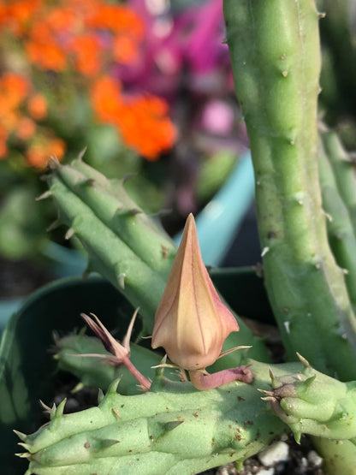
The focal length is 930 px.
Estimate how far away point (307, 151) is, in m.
0.19
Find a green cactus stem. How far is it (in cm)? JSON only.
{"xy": [117, 240], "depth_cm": 19.0}
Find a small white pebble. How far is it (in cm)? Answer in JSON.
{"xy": [274, 454], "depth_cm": 18.9}
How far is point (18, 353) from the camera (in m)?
0.21
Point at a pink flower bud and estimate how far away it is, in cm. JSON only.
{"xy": [191, 310], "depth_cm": 14.7}
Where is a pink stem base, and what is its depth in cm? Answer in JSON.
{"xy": [220, 377], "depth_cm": 16.5}
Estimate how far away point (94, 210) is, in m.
0.19
